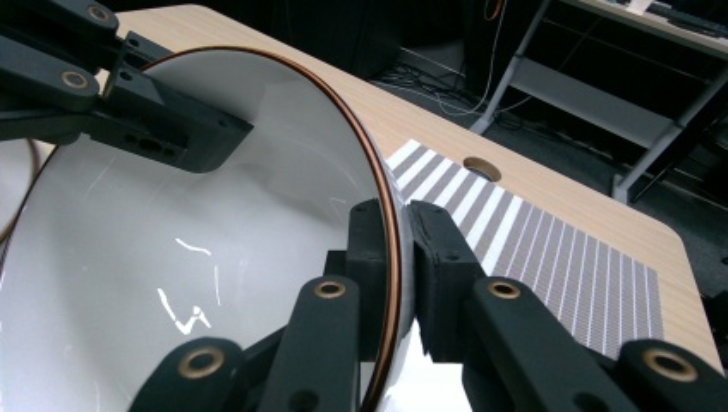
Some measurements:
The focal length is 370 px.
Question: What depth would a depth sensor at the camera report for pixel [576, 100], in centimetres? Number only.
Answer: 176.3

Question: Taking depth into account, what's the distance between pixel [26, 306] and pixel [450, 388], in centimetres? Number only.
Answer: 22.1

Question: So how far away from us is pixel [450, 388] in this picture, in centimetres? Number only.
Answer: 23.9

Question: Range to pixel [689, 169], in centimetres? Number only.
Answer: 200.0

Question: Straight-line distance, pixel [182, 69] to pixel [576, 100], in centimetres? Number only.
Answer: 202.6

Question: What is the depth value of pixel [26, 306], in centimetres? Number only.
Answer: 10.0

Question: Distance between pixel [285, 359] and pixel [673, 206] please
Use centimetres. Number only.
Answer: 243.4

